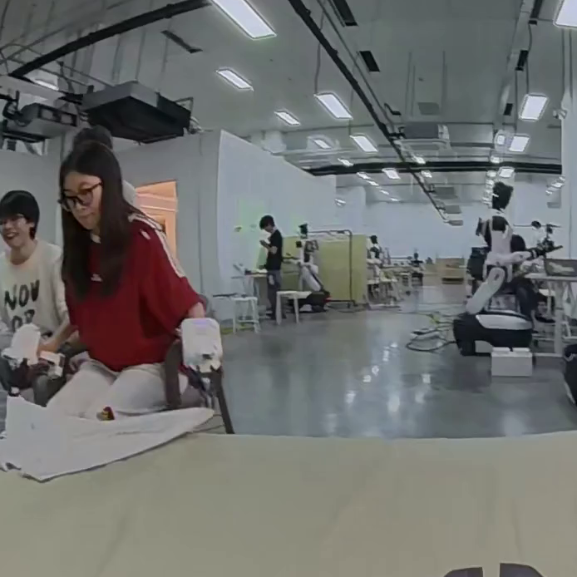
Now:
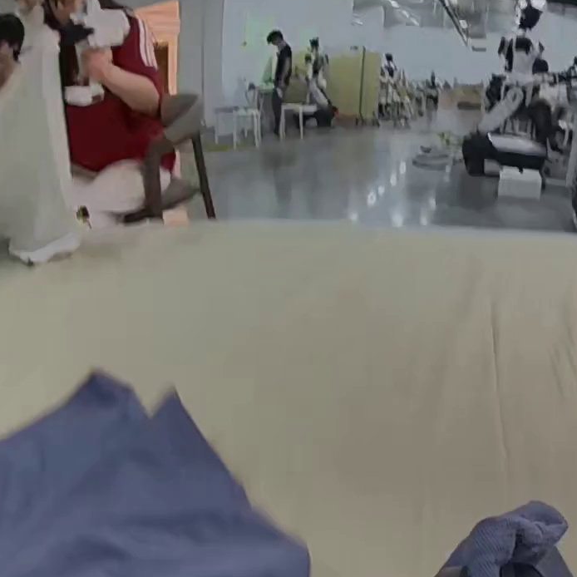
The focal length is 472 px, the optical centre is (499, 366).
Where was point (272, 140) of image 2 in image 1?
[269, 325]
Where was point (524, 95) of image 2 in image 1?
[505, 273]
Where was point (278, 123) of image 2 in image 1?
[275, 309]
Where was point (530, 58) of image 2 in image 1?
[506, 236]
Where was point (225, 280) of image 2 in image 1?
[265, 507]
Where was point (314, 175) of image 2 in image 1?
[312, 360]
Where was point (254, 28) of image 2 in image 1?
[247, 213]
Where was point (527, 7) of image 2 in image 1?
[497, 181]
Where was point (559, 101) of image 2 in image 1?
[539, 274]
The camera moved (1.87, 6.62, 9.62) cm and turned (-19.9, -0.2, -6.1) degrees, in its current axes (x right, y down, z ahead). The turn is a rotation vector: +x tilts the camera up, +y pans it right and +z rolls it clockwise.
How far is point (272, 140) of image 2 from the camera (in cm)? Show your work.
Match in image 1: (269, 325)
Lens distortion: too large to triangulate
Depth by eye ≈ 517.5 cm
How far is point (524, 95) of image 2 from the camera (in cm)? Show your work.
Match in image 1: (505, 273)
Lens distortion: too large to triangulate
Depth by eye ≈ 353.9 cm
